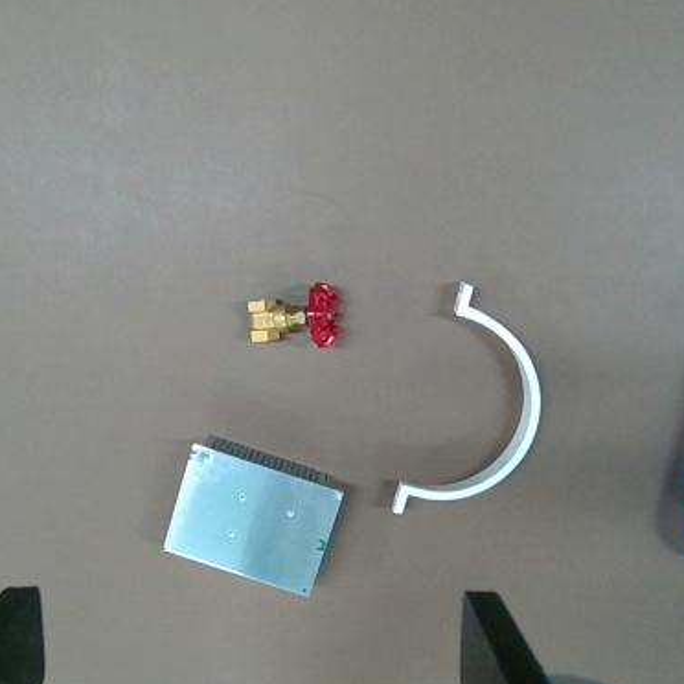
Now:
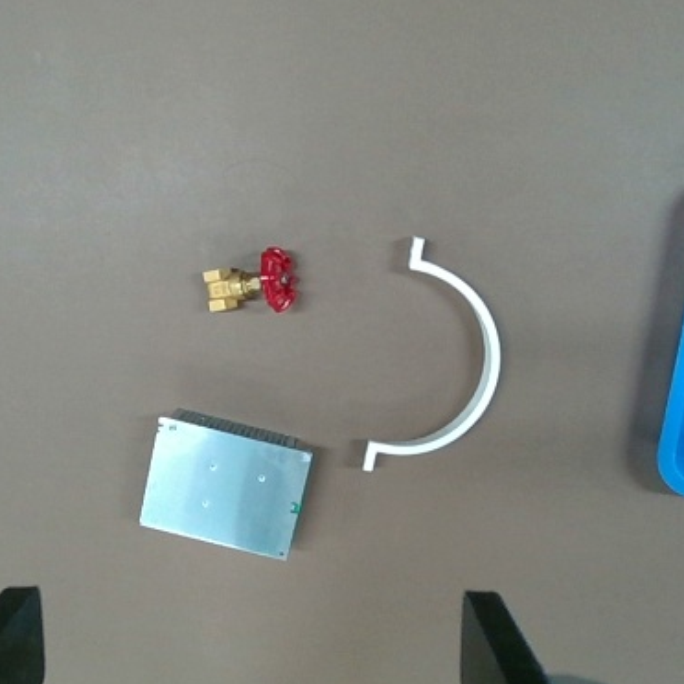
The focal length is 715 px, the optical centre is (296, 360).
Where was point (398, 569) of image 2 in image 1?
[418, 613]
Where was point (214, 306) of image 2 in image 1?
[256, 336]
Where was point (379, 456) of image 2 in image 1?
[410, 500]
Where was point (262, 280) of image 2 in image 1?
[308, 315]
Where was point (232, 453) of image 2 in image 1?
[262, 485]
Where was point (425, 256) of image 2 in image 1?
[473, 303]
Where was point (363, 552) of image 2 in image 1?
[385, 594]
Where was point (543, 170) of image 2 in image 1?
[597, 225]
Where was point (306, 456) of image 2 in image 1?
[337, 495]
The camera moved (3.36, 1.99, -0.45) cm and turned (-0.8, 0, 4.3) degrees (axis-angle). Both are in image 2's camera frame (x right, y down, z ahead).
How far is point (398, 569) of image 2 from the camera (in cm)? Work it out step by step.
Match in image 1: (418, 613)
Lens distortion: small
Corrected for the turn = (418, 613) rotated by (0.8, 0, -4.3) degrees = (436, 592)
Disparity in x = 436 - 398 = 38 px
Pixels from centre = 436 - 296 = 140 px
Depth = (focal length * move right - pixels from centre * move ahead) / disparity = (715 * 3.36 - 140 * (-0.45)) / 38 = (2402.4 - (-63)) / 38 = 2465.4 / 38 = 64.9 cm
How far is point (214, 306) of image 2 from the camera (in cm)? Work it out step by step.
Match in image 1: (256, 336)
Lens distortion: small
Corrected for the turn = (256, 336) rotated by (0.8, 0, -4.3) degrees = (254, 329)
Disparity in x = 254 - 214 = 40 px
Pixels from centre = 254 - 296 = -42 px
Depth = (focal length * move right - pixels from centre * move ahead) / disparity = (715 * 3.36 - (-42) * (-0.45)) / 40 = (2402.4 - 18.9) / 40 = 2383.5 / 40 = 59.6 cm
